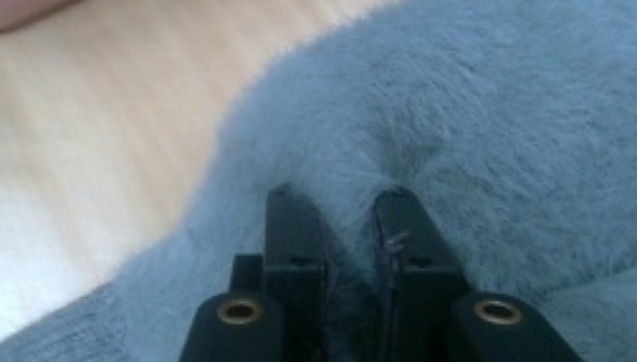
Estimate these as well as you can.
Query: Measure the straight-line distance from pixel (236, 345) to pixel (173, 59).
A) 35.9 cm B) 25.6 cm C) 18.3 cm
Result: C)
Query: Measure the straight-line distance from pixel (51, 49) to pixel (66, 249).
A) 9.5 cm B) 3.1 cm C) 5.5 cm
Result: A)
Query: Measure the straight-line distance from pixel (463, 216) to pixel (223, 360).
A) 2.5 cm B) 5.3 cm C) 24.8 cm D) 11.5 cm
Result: B)
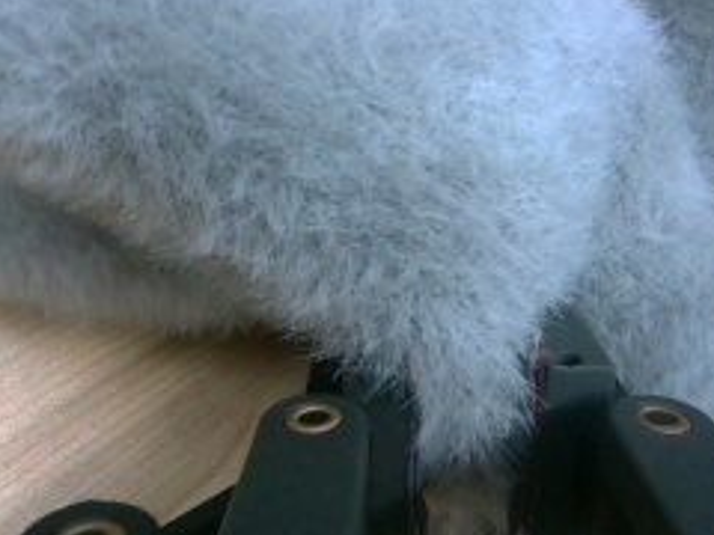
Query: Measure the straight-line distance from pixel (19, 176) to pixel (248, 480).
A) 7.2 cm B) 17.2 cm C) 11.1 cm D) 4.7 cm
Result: D)
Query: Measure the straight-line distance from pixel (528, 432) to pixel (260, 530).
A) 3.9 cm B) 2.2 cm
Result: A)
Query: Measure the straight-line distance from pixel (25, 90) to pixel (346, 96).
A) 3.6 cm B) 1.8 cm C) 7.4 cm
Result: A)
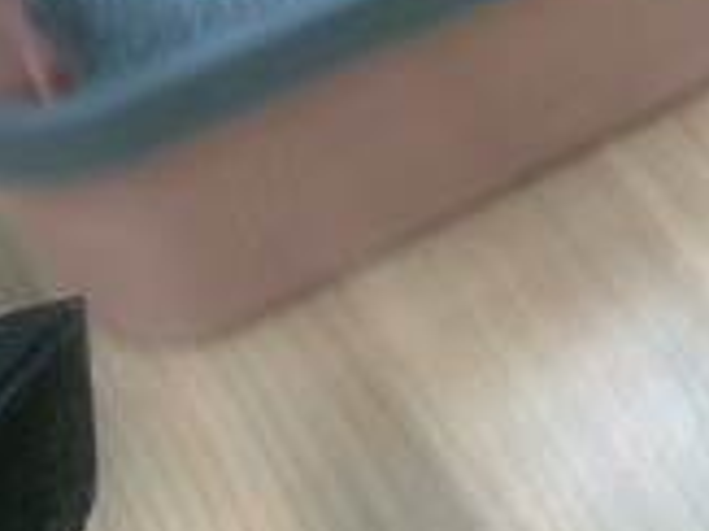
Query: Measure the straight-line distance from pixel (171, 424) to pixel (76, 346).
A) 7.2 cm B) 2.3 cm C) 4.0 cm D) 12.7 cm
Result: D)
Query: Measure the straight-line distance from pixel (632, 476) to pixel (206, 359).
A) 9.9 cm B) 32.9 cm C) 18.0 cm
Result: A)
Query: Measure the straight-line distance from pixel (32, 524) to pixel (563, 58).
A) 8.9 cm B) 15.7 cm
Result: B)
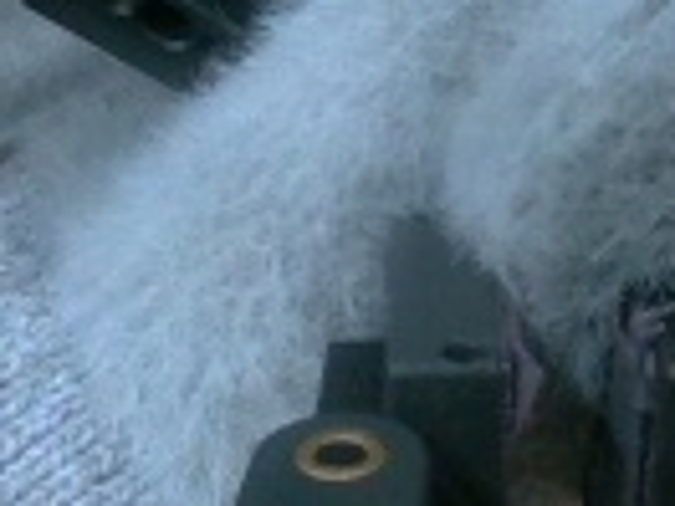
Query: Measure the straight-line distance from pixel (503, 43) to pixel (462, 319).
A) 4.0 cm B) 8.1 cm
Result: A)
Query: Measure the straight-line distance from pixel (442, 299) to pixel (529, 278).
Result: 0.8 cm.
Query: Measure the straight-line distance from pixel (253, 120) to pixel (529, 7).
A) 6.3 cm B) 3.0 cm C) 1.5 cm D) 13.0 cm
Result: B)
